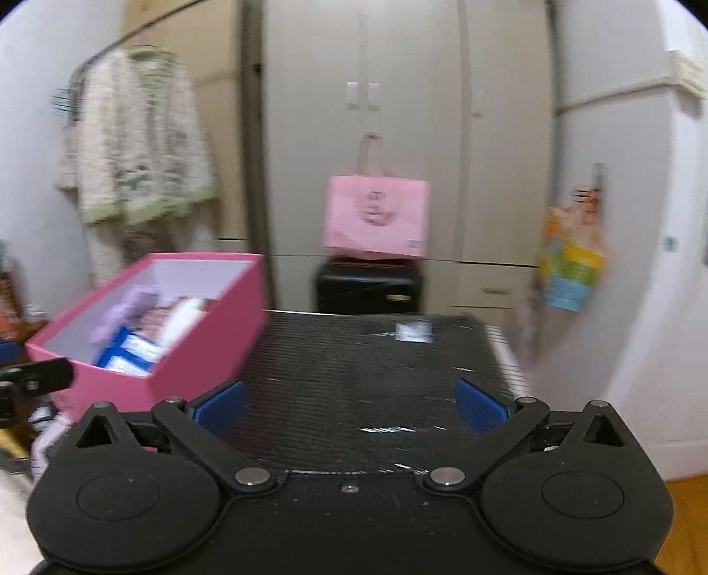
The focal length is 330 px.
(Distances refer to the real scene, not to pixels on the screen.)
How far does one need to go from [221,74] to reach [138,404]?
133.6 cm

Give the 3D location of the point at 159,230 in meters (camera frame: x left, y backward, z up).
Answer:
(0.869, -1.307, 0.355)

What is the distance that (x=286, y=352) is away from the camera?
44.3 cm

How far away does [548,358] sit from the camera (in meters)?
1.02

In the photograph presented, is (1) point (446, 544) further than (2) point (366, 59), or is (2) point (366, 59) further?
(2) point (366, 59)

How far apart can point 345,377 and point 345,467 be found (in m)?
0.13

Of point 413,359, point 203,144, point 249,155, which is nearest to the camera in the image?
point 413,359

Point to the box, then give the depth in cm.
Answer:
(208,345), 32.0 cm

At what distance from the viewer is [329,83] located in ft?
3.07

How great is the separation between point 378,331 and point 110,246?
95.5 centimetres

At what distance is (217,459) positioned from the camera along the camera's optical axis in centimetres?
6.0

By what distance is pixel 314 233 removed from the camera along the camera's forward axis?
3.909 ft

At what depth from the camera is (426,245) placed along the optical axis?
1.17 metres

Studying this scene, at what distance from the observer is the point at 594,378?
69.3 centimetres

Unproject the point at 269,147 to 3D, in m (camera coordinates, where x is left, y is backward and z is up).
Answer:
(0.284, -1.057, 0.573)

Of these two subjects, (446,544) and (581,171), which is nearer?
(446,544)

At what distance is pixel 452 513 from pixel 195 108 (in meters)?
1.38

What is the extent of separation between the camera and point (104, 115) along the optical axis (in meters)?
0.67
